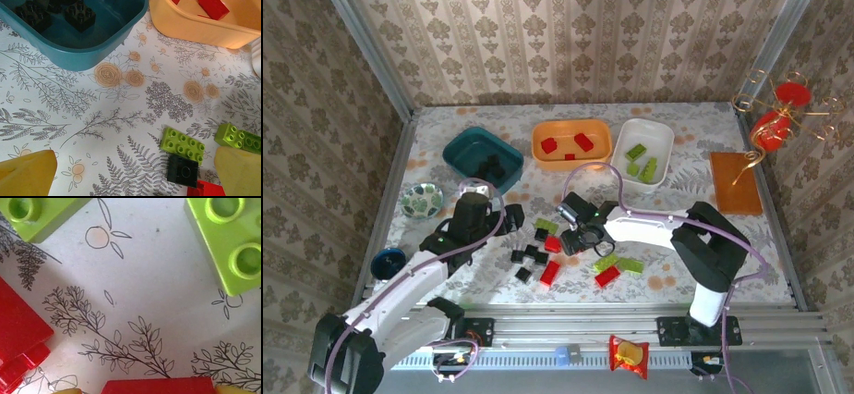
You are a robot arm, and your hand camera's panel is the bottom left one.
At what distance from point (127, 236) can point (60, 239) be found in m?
0.024

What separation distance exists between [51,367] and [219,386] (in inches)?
2.45

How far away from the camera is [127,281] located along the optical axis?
0.099 meters

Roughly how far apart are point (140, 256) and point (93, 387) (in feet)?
0.171

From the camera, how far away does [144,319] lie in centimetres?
10.0

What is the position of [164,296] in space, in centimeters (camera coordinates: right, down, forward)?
(1.2, 0.0, 9.8)

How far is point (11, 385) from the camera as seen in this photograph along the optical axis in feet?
0.290

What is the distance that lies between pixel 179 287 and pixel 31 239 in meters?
0.053

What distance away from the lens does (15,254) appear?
105 mm

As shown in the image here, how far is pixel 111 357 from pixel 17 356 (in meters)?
0.034

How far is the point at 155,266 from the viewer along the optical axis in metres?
0.097

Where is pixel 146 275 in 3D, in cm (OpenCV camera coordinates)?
(0.6, -0.7, 9.8)

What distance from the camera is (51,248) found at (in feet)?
0.335

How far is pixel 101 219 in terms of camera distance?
0.098 meters

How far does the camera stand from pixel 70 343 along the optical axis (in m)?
0.106

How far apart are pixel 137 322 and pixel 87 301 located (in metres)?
0.020

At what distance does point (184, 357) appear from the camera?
10.0cm

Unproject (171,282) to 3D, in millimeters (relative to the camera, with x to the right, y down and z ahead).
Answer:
(14, -5, 97)
